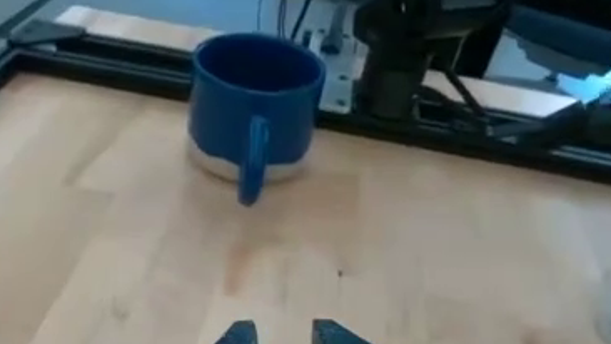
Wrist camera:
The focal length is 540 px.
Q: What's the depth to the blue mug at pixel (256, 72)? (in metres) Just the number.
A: 0.457
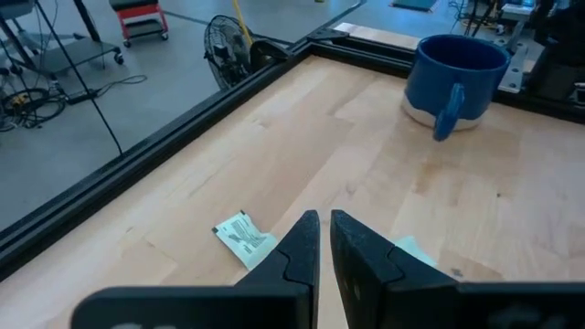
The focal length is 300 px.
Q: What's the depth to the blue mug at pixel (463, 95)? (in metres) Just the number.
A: 0.329
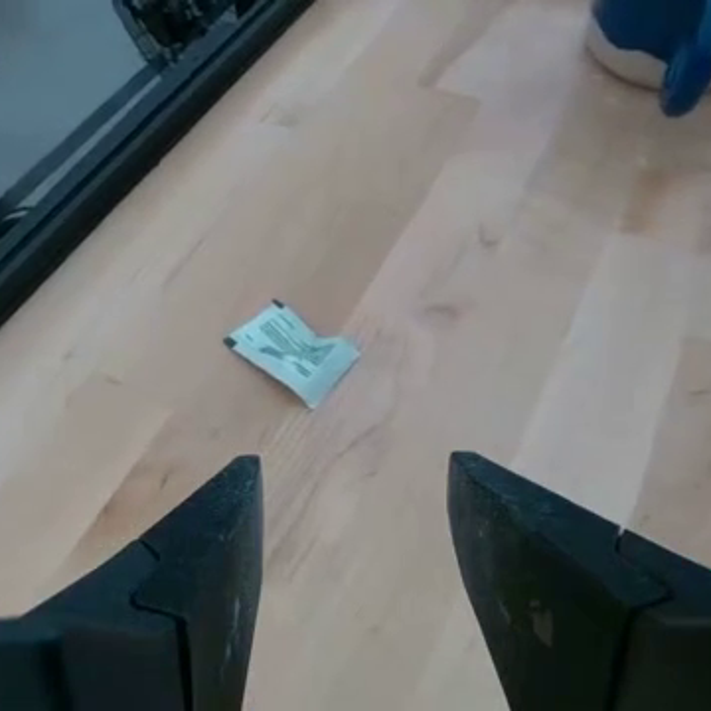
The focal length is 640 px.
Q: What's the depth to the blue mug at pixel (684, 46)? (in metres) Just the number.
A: 0.314
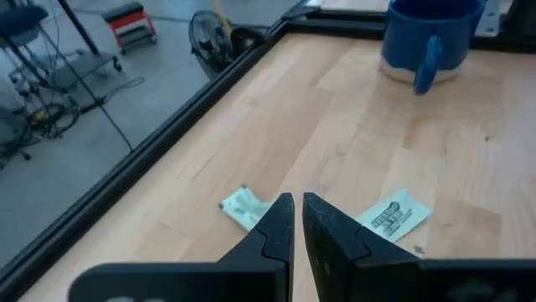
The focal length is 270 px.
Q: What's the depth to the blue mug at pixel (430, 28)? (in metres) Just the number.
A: 0.298
